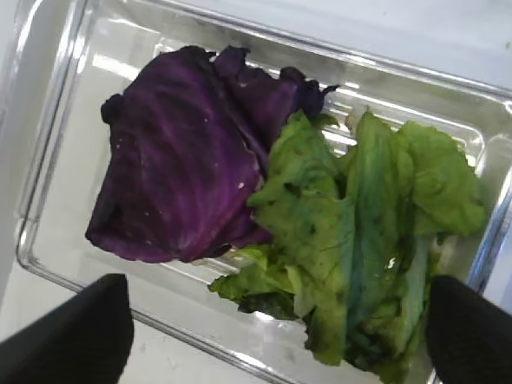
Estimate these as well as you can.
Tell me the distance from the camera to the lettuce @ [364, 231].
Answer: Depth: 0.178 m.
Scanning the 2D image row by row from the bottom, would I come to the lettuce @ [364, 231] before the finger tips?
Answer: No.
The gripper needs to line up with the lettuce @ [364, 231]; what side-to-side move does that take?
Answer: 0.036 m right or so.
